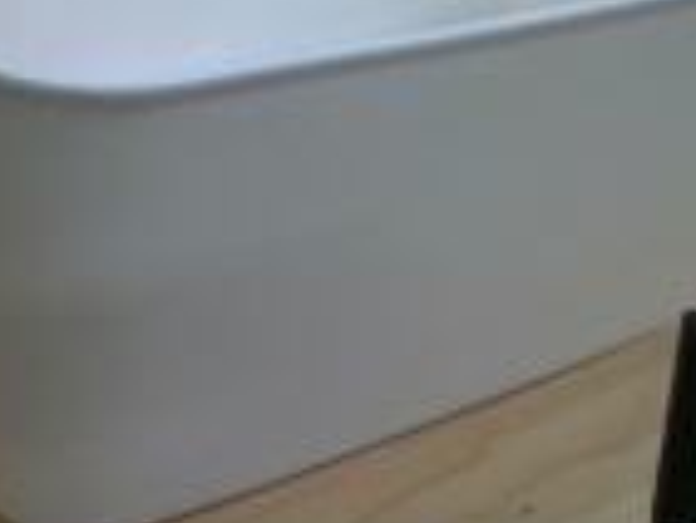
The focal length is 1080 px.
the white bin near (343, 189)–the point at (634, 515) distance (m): 0.160
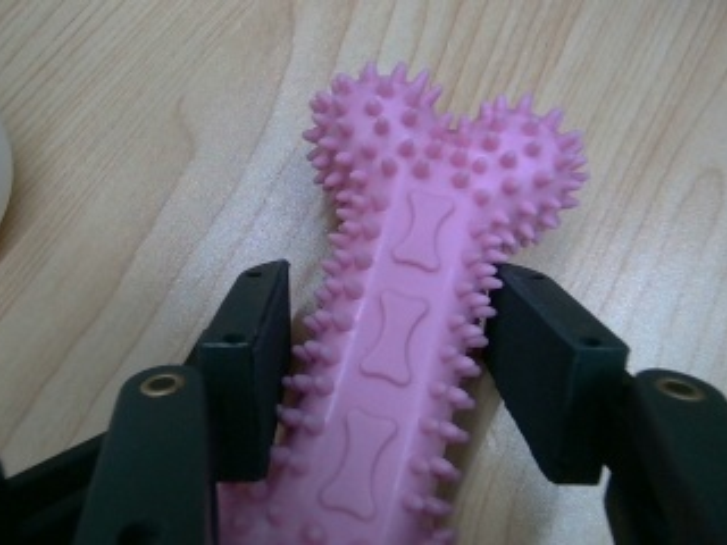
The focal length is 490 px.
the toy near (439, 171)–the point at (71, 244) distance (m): 0.089
